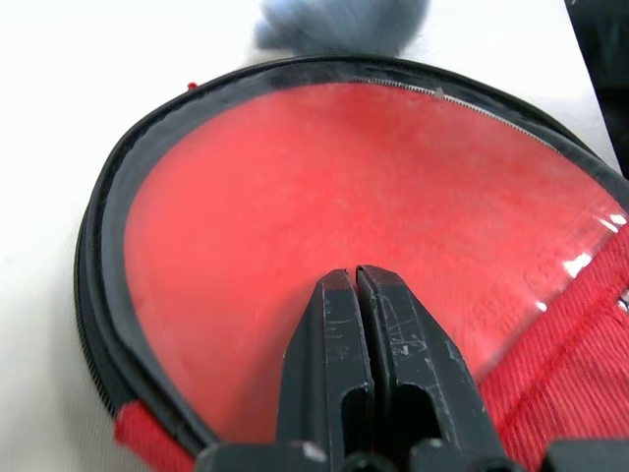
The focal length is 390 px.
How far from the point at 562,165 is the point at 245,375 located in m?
0.139

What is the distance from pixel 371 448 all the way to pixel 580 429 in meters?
0.055

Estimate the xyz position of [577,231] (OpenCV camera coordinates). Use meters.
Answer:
(0.085, -0.002, 0.124)

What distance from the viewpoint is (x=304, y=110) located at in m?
0.162

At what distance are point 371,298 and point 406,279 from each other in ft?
0.135

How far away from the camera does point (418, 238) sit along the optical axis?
123mm

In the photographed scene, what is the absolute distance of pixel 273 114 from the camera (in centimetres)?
15.9

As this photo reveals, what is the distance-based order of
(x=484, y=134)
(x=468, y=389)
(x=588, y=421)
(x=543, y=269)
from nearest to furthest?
(x=468, y=389) → (x=588, y=421) → (x=543, y=269) → (x=484, y=134)

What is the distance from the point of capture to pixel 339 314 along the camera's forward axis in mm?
73

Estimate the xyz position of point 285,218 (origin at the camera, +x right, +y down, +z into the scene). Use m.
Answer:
(-0.009, -0.006, 0.124)

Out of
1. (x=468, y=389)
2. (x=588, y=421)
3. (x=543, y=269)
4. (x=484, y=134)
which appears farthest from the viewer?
(x=484, y=134)

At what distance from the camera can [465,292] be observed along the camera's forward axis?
4.35 inches

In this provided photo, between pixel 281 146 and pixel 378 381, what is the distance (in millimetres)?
104

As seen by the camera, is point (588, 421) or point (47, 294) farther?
point (47, 294)

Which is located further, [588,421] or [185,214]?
[185,214]

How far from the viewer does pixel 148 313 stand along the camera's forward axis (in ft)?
0.322

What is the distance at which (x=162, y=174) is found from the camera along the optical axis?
130mm

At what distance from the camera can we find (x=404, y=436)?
61 millimetres

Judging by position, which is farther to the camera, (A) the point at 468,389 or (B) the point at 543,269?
(B) the point at 543,269

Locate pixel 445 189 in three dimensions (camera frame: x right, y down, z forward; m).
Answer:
(0.046, -0.017, 0.137)

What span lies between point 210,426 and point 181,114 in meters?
0.117

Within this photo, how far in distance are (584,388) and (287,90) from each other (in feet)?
0.486

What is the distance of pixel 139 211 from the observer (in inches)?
4.66
